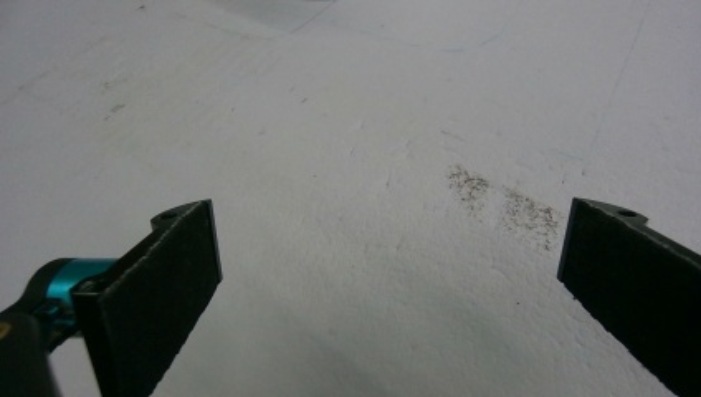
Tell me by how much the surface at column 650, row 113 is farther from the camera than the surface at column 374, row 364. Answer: by 4.8 centimetres
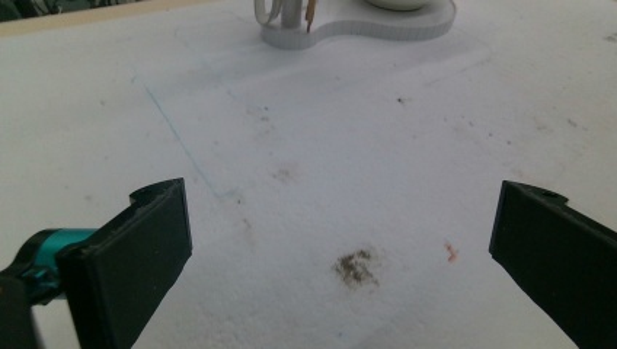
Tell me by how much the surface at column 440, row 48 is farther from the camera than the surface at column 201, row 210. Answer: by 15.0 centimetres
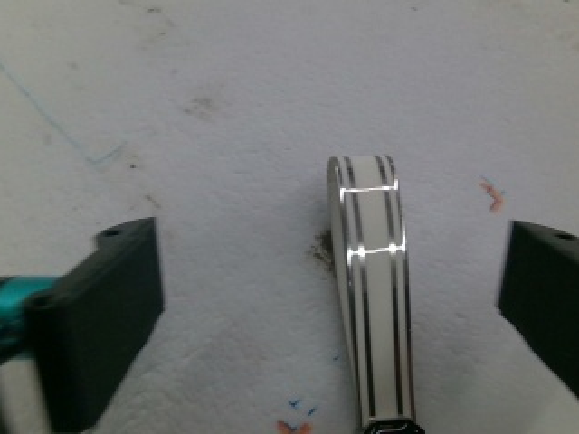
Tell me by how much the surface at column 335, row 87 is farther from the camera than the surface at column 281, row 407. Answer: by 4.6 centimetres
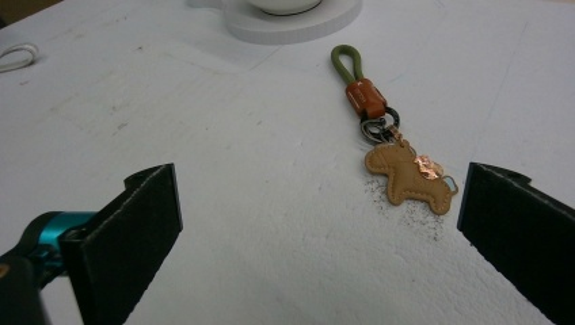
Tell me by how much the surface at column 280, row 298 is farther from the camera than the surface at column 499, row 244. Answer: by 7.1 centimetres
